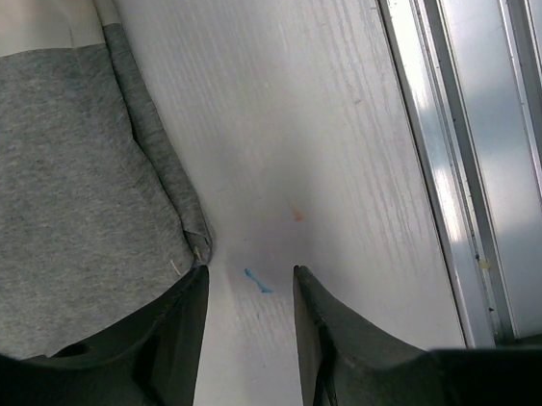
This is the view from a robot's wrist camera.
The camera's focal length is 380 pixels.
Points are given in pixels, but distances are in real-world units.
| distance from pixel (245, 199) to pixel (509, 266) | 11.6 centimetres. |
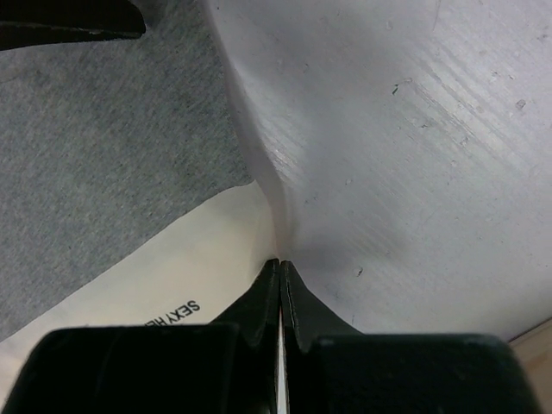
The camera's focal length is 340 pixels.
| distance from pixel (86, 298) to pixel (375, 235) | 15.8 centimetres. |
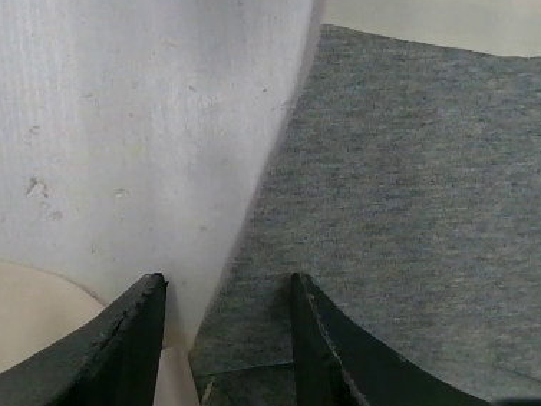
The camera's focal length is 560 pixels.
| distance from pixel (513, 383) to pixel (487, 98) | 7.9 centimetres. |
